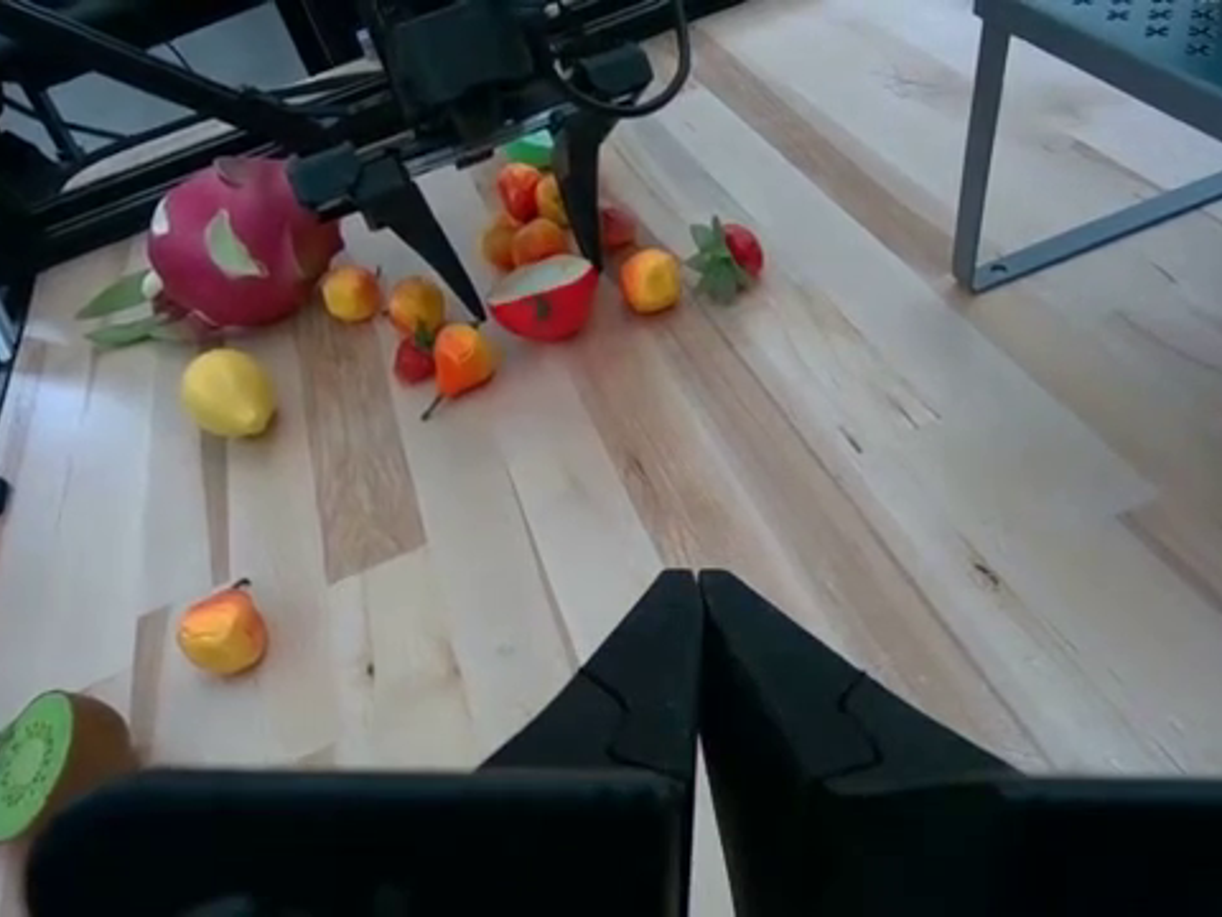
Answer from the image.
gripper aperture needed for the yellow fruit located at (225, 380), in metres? approx. 0.043 metres
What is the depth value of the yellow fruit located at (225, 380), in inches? approx. 16.1 inches
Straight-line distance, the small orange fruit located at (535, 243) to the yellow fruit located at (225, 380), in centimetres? approx. 17.6 centimetres
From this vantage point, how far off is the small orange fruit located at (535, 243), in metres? approx. 0.453 metres
